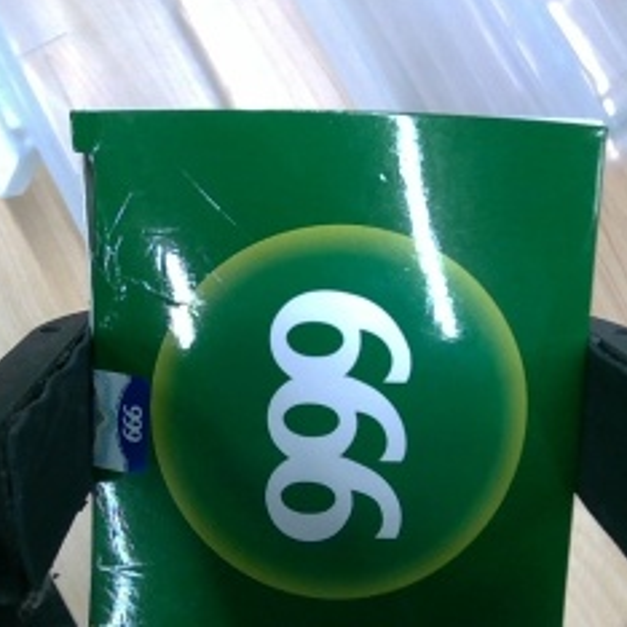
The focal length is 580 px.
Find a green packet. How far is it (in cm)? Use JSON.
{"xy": [341, 255], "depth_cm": 8.0}
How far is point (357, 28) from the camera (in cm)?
32.7
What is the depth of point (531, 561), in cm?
8.7
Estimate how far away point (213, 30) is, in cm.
32.7
